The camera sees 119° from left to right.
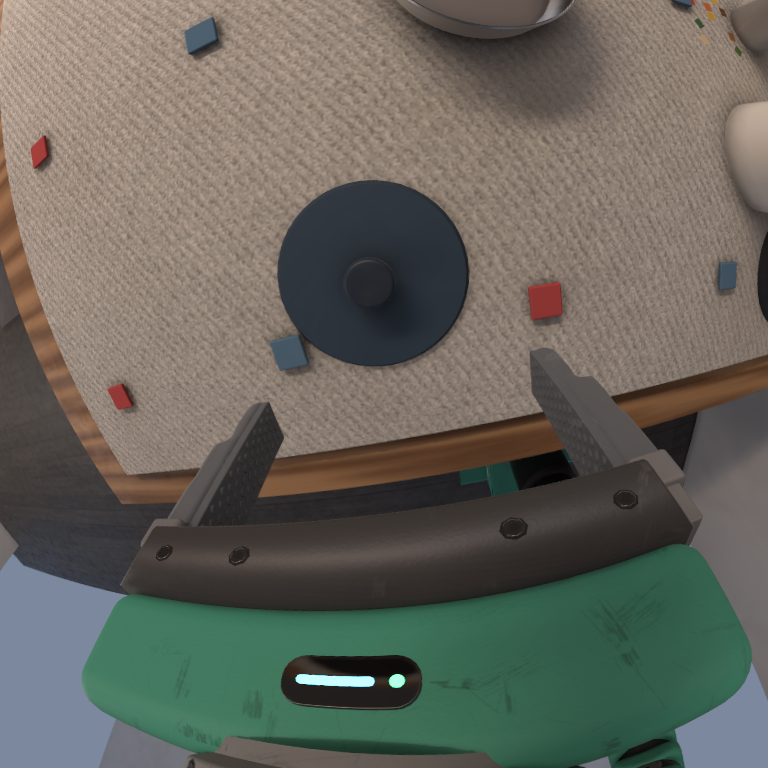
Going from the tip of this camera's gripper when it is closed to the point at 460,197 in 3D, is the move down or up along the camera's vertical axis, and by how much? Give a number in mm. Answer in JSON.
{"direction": "up", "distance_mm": 184}

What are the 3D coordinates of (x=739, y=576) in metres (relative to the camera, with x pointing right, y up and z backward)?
(1.539, -0.833, -0.906)

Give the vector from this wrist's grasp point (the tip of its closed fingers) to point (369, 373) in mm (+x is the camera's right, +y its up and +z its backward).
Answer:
(-22, 17, -255)

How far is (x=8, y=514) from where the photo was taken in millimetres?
2123

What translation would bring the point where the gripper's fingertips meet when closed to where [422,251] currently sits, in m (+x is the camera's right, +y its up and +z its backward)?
(0.031, 0.133, -0.187)

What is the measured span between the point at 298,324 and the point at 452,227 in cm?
18.5

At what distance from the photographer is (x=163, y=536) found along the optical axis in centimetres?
7.0

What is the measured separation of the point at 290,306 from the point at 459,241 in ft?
0.599

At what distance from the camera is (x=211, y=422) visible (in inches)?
17.68

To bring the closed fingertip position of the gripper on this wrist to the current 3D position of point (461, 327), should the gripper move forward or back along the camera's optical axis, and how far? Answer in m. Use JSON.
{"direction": "forward", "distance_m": 0.226}

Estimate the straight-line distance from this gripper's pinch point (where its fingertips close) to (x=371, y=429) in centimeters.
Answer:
29.3

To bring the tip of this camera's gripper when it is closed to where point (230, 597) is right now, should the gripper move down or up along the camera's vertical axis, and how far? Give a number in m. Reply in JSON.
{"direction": "down", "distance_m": 0.032}

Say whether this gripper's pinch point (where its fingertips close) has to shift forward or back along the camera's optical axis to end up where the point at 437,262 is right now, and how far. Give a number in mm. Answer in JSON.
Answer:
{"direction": "forward", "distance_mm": 191}

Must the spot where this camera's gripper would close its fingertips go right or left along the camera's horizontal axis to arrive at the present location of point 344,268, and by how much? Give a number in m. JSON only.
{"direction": "left", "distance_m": 0.045}

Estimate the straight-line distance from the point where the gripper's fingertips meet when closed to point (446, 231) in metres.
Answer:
0.238

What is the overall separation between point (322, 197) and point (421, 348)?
0.603 ft

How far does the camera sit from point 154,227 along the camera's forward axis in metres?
0.334

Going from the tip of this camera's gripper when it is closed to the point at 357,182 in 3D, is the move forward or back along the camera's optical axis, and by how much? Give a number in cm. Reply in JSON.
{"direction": "forward", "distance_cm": 16.1}

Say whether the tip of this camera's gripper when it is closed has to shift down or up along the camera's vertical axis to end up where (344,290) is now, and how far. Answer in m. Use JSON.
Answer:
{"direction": "up", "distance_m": 0.092}

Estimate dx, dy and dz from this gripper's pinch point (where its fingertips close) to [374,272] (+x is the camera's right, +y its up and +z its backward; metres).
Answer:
(-0.015, 0.106, -0.169)
